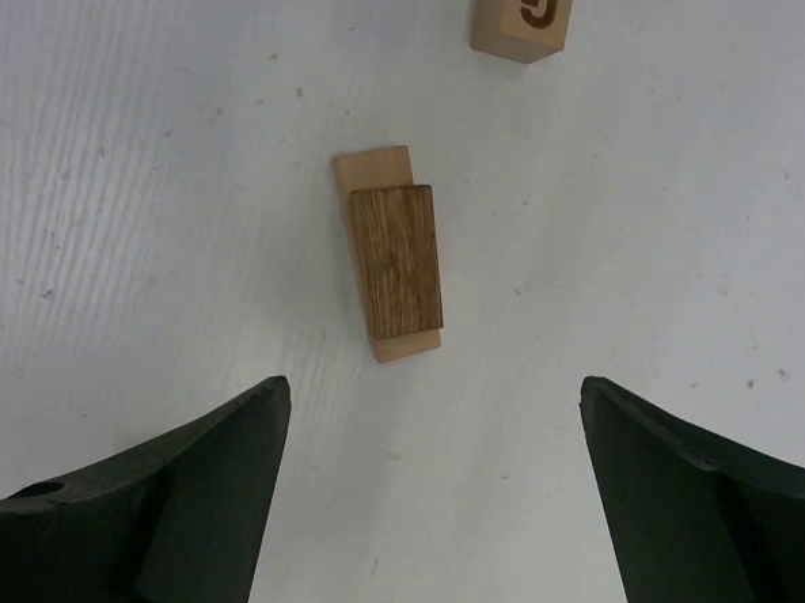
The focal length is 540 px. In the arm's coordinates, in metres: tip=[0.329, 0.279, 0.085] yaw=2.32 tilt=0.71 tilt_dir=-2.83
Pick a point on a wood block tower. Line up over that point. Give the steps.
Wood block tower: at (390, 257)
Going straight down, the gripper lands at: (378, 313)
Gap right in the image ≈ 0.005 m
Gap up in the image ≈ 0.023 m
Image right, in the arm's axes = (cos(yaw), sin(yaw)) = (cos(2.32), sin(2.32)) = (-0.681, 0.732)
Image up, in the arm's axes = (-sin(yaw), cos(yaw)) = (-0.732, -0.681)
Move = gap right × image right + gap up × image up = 0.005 × (-0.681, 0.732) + 0.023 × (-0.732, -0.681) = (-0.020, -0.012) m
Target = tip + move = (0.329, 0.279) + (-0.020, -0.012) = (0.309, 0.267) m
Length of the move = √((-0.020)² + (-0.012)²) = 0.023 m
Lined up to begin with (within 0.02 m)? 0.023 ≥ 0.02, so no
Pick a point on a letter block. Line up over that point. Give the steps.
Letter block: at (524, 14)
Going straight down, the gripper lands at: (378, 313)
Gap right in the image ≈ 0.063 m
Gap up in the image ≈ 0.118 m
Image right, in the arm's axes = (cos(yaw), sin(yaw)) = (cos(2.32), sin(2.32)) = (-0.681, 0.732)
Image up, in the arm's axes = (-sin(yaw), cos(yaw)) = (-0.732, -0.681)
Move = gap right × image right + gap up × image up = 0.063 × (-0.681, 0.732) + 0.118 × (-0.732, -0.681) = (-0.129, -0.034) m
Target = tip + move = (0.329, 0.279) + (-0.129, -0.034) = (0.200, 0.245) m
Length of the move = √((-0.129)² + (-0.034)²) = 0.133 m
Lined up to begin with (within 0.02 m)? 0.133 ≥ 0.02, so no
